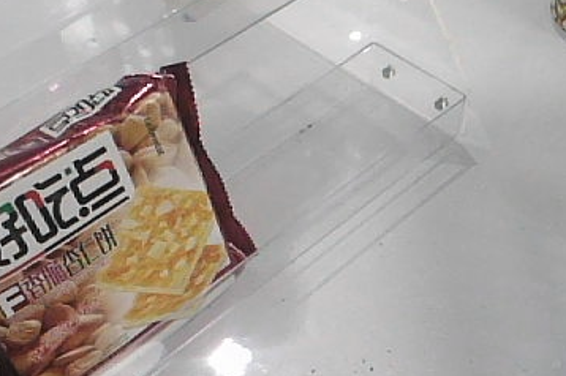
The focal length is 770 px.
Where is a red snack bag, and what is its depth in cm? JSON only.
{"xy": [87, 236], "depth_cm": 34.6}
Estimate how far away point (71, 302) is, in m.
0.35
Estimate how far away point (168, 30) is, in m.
0.38
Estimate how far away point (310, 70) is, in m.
0.55
